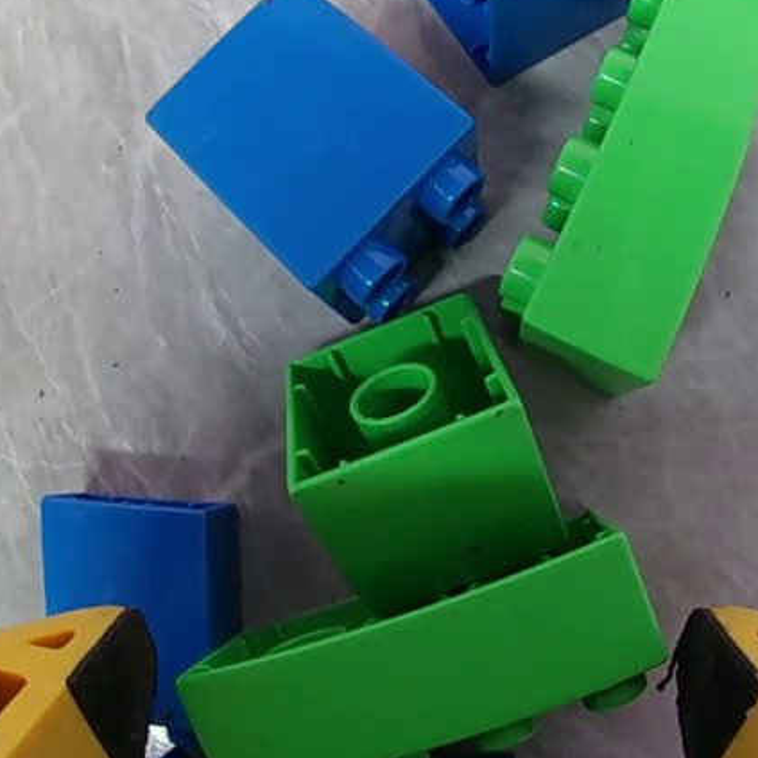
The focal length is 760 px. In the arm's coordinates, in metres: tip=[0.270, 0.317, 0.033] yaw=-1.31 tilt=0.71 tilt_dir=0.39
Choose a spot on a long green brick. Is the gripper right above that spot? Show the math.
Long green brick: at (423, 680)
Spot straight below the gripper: (423, 654)
Offset right in the image ≈ 0.001 m
Offset up in the image ≈ -0.002 m
Image right, in the arm's axes = (cos(yaw), sin(yaw)) = (cos(-1.31), sin(-1.31)) = (0.258, -0.966)
Image up, in the arm's axes = (-sin(yaw), cos(yaw)) = (0.966, 0.258)
Move = offset right · image right + offset up · image up = 0.001 · (0.258, -0.966) + (-0.002) · (0.966, 0.258) = (-0.002, -0.001) m
Goal = tip + move = (0.270, 0.317) + (-0.002, -0.001) = (0.268, 0.316) m
Distance to move = √((-0.002)² + (-0.001)²) = 0.002 m
Lined up (within 0.02 m)? 0.002 < 0.02, so yes
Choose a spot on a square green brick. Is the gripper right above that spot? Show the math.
Square green brick: at (416, 447)
Spot straight below the gripper: (423, 654)
Offset right in the image ≈ 0.000 m
Offset up in the image ≈ 0.028 m
Image right, in the arm's axes = (cos(yaw), sin(yaw)) = (cos(-1.31), sin(-1.31)) = (0.258, -0.966)
Image up, in the arm's axes = (-sin(yaw), cos(yaw)) = (0.966, 0.258)
Move = offset right · image right + offset up · image up = 0.000 · (0.258, -0.966) + 0.028 · (0.966, 0.258) = (0.027, 0.007) m
Goal = tip + move = (0.270, 0.317) + (0.027, 0.007) = (0.297, 0.324) m
Distance to move = √(0.027² + 0.007²) = 0.028 m
Lined up (within 0.02 m)? 0.028 ≥ 0.02, so no
